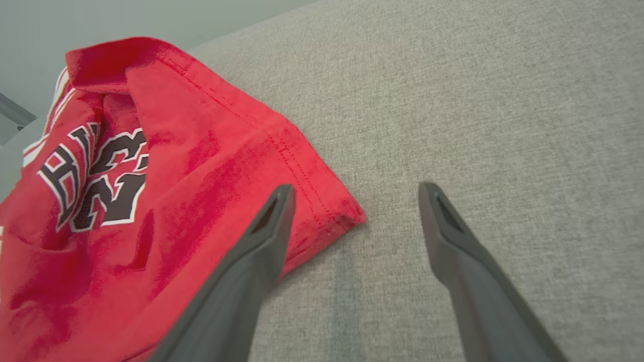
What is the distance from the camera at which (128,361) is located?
0.446 ft

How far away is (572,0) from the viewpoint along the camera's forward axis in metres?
0.164

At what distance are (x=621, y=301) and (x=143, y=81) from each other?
28.9 cm

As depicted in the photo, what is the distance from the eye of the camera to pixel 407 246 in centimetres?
13.1

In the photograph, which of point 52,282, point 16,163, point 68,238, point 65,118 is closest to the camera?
point 52,282

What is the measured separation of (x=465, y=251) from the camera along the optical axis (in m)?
0.077

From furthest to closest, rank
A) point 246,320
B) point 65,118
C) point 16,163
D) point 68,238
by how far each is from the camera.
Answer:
point 16,163 → point 65,118 → point 68,238 → point 246,320

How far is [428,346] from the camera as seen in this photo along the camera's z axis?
112mm

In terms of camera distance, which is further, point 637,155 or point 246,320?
point 637,155

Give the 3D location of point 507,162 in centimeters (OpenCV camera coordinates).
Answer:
(8.2, -0.8, 13.1)

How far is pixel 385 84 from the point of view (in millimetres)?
186

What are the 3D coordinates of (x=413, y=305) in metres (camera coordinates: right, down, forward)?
(0.036, 0.048, 0.120)

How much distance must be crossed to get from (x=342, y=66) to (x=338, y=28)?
0.059 m

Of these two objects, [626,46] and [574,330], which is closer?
[574,330]

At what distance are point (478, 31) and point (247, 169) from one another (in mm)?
163

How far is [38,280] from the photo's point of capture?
0.561ft

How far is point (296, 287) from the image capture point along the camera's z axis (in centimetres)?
14.3

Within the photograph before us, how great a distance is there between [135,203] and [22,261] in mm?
60

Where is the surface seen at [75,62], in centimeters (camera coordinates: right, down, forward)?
(-17.9, -8.6, 22.8)

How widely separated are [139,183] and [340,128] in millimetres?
140

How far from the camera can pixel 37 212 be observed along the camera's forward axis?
7.64 inches

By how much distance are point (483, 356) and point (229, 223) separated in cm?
13.0

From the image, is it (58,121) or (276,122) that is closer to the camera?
(276,122)
